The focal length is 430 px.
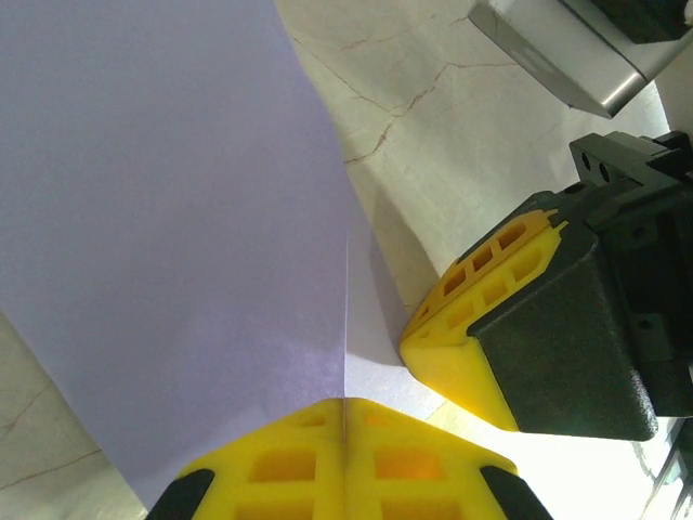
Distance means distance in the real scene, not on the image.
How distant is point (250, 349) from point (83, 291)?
4.4cm

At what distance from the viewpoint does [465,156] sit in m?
0.165

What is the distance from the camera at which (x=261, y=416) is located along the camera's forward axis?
12.0 cm

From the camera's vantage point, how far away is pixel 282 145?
0.408ft

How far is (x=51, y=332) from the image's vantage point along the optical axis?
0.309ft

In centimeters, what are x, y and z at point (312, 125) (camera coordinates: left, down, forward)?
(0.9, -4.2, 13.0)

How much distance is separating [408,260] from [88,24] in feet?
0.366

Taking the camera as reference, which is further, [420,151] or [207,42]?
[420,151]

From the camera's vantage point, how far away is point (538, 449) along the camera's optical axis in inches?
7.36

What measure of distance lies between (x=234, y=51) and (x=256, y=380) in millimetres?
92

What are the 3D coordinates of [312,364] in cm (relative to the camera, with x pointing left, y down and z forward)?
(0.8, 3.1, 12.9)

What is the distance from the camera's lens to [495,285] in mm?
122

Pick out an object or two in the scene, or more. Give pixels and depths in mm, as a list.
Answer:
- sheet (173, 216): 108 mm

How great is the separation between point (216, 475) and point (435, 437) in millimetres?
36

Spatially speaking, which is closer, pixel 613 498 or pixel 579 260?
pixel 579 260

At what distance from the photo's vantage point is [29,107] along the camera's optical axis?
9.3 cm

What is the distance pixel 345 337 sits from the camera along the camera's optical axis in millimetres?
135
